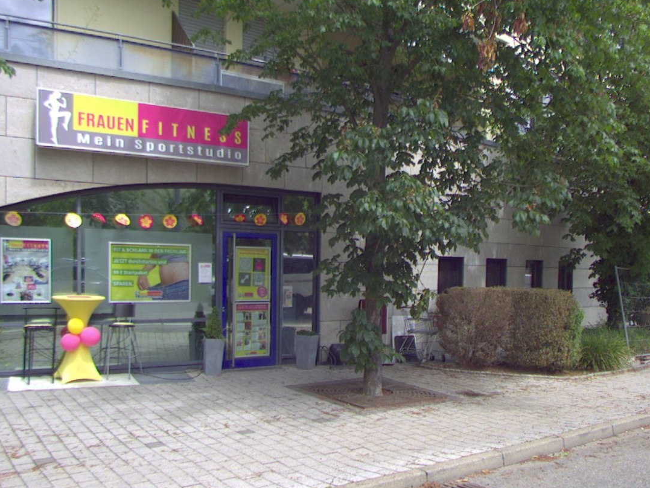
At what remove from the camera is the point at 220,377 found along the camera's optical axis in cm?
882

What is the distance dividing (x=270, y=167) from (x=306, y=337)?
2758 mm

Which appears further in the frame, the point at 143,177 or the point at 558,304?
the point at 558,304

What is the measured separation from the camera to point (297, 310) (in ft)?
34.3

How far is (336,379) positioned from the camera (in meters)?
8.91

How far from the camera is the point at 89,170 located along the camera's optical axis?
873 centimetres

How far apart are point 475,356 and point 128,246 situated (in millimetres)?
5937

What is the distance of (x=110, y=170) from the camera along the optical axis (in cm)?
885

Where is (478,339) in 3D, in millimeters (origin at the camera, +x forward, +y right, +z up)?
(10282, 2684, -1601)

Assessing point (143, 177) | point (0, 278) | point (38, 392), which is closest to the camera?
point (38, 392)

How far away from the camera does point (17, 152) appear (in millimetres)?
8348

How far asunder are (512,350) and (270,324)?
4.22m

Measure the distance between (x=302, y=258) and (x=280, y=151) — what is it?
176 centimetres

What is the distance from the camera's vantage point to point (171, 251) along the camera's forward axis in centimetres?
937

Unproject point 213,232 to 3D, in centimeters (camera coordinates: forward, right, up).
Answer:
(972, -179, 18)

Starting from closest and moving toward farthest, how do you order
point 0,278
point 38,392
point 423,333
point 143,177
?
1. point 38,392
2. point 0,278
3. point 143,177
4. point 423,333

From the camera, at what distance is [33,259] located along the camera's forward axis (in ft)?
28.0

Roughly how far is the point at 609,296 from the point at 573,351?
426cm

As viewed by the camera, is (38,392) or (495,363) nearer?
(38,392)

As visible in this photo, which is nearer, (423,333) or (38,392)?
(38,392)

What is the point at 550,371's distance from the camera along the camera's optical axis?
10.2 metres

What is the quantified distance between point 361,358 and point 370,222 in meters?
2.38

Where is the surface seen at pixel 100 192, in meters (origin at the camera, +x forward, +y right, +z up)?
(8.95, -3.30, 0.72)
